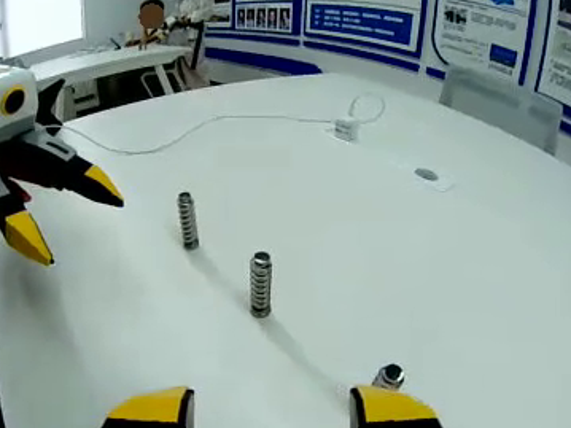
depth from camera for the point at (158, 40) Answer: ~2.37 m
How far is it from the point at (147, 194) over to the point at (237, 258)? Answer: ~0.17 m
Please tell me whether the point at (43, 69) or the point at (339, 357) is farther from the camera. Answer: the point at (43, 69)
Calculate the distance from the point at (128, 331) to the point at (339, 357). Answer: ~0.16 m
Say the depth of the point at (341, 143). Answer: ~0.57 m
